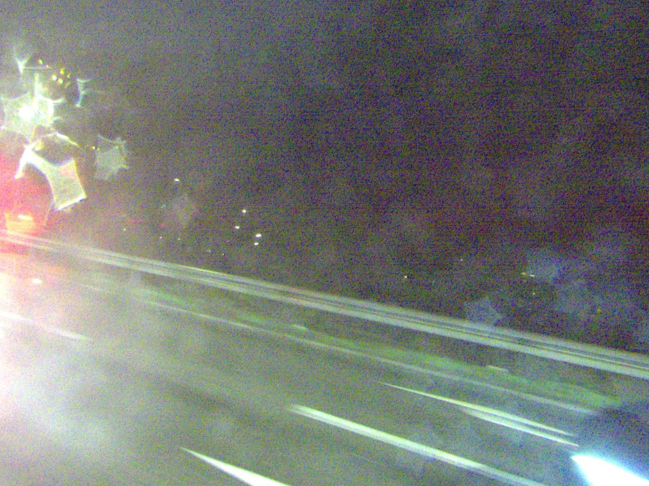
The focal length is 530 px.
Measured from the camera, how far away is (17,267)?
1270cm

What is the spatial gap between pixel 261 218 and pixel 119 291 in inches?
204

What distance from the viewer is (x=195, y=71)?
11.3ft

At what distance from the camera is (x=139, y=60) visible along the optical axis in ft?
9.91

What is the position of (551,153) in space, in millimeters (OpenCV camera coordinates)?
(7466, -2860, 18709)

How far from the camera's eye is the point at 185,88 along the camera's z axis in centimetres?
299

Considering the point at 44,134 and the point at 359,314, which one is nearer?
the point at 359,314

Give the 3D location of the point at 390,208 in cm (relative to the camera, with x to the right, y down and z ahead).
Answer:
(172, -89, 1443)

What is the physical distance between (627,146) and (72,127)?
25.5 metres

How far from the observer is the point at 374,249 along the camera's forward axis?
1346cm

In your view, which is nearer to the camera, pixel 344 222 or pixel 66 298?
pixel 66 298

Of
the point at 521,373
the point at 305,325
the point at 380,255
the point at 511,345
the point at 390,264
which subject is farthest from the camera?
the point at 390,264

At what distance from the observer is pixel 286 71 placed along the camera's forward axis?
4.16 feet

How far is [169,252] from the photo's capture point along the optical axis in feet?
66.4

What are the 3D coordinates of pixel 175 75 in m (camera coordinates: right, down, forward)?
(-0.81, -0.89, 2.84)

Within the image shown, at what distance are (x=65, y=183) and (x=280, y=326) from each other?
25.2m

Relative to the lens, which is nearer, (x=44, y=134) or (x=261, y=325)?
(x=261, y=325)

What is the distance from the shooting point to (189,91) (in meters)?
3.00

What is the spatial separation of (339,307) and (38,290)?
5.73 meters

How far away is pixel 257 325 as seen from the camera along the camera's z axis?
9.55 m

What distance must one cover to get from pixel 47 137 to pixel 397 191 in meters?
17.0

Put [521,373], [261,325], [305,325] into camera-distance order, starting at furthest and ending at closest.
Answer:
1. [305,325]
2. [261,325]
3. [521,373]

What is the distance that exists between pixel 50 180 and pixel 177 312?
74.9 feet
